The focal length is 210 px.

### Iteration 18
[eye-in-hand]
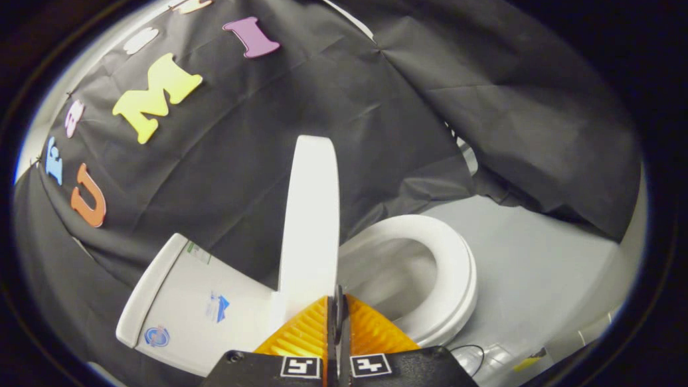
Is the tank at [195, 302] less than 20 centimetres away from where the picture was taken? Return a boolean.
false
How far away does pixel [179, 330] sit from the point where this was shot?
It's about 20.7 centimetres away.
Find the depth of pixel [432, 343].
Depth: 24.5 centimetres.

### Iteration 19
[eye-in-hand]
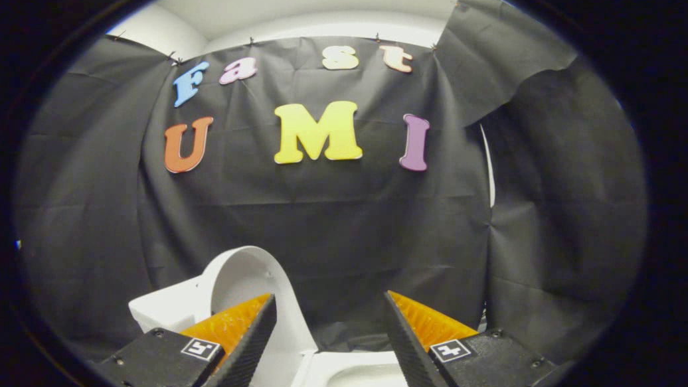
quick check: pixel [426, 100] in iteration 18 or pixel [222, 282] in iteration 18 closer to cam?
Pixel [222, 282] in iteration 18 is closer.
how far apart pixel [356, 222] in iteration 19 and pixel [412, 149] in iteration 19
Roughly 49.6 centimetres in a straight line.
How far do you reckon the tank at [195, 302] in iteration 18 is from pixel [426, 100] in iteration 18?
115.6 centimetres
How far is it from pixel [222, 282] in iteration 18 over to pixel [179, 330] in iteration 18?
They're about 21.0 centimetres apart.
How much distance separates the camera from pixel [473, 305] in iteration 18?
I'd estimate 27.8 centimetres.
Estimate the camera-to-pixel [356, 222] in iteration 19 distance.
Its depth is about 100.2 centimetres.
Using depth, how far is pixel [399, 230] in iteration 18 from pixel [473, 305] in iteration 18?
They're about 25.7 centimetres apart.
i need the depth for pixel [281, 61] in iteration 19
Its depth is about 93.9 centimetres.
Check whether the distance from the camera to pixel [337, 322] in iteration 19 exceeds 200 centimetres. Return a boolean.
false
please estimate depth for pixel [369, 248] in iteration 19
I'd say 101.2 centimetres.
